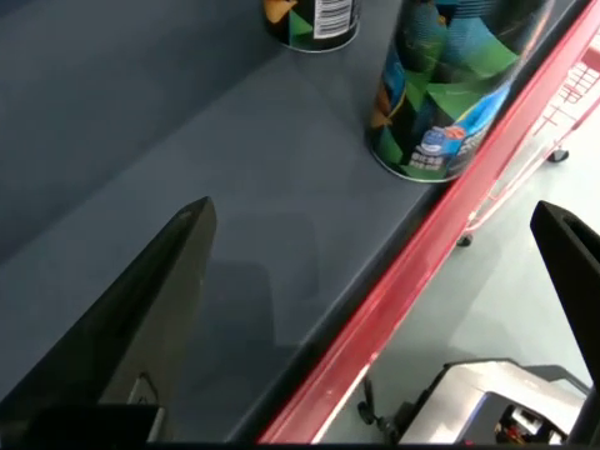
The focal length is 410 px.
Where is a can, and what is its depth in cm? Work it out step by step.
Pixel: (314, 25)
Opposite edges: (266, 26), (358, 26)
Size in pixels = 358 - 266 = 92 px
Physical size ≈ 6.2 cm
Distance = focal length * physical size / size in pixels = 410 * 6.2 / 92 = 27.6 cm
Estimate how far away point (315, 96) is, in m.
0.267
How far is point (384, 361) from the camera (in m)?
1.112
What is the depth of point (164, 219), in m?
0.219
